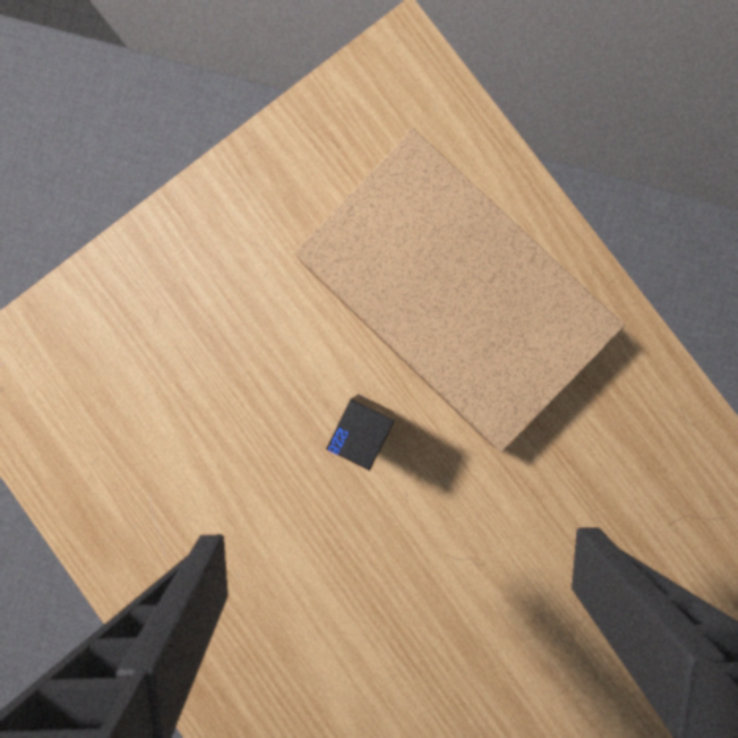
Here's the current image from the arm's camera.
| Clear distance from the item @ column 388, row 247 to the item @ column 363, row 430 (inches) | 0.9 in |
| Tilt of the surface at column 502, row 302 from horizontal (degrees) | 0 degrees |
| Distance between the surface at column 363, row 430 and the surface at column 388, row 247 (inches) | 3.4 in |
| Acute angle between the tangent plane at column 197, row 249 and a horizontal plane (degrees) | 0 degrees |
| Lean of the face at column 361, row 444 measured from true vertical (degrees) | 90 degrees |
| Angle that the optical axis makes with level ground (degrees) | 87 degrees |
